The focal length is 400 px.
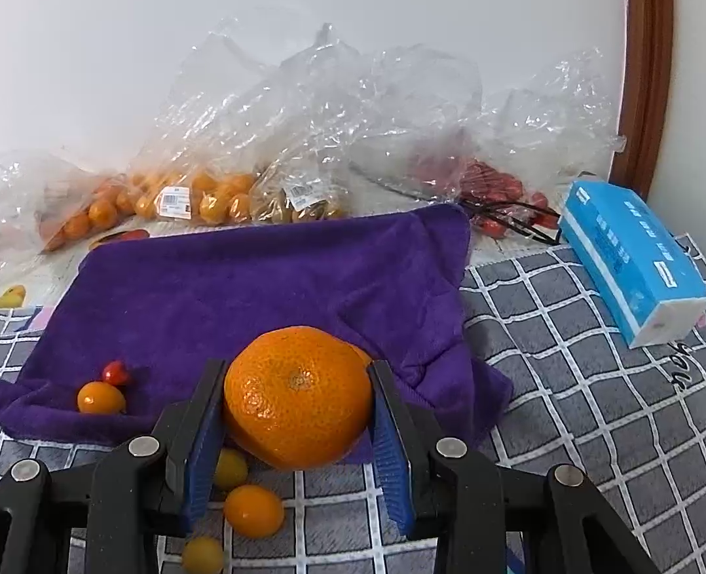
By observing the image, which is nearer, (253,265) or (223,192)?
(253,265)

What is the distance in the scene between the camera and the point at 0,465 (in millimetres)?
204

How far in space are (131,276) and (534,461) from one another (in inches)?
14.71

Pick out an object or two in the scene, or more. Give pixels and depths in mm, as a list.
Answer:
- dimpled mandarin (298, 399): 93 mm

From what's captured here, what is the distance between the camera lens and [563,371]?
266 mm

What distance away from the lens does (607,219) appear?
0.967 ft

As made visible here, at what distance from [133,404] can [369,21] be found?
0.47 metres

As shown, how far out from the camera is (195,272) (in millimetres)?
365

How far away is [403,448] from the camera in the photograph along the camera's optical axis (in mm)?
79

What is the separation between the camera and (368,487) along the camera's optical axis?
0.725ft

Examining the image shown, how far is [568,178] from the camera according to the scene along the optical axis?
0.44 meters

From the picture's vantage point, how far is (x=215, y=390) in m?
0.10

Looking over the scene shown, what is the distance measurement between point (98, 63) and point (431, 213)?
46.4cm

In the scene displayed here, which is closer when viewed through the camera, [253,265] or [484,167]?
[253,265]

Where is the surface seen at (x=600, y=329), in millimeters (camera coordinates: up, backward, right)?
(-35, -277, 199)

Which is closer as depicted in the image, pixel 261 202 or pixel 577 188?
pixel 577 188

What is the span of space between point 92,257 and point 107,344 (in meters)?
0.11

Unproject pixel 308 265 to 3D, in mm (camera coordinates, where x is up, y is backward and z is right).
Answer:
(19, -365, -40)
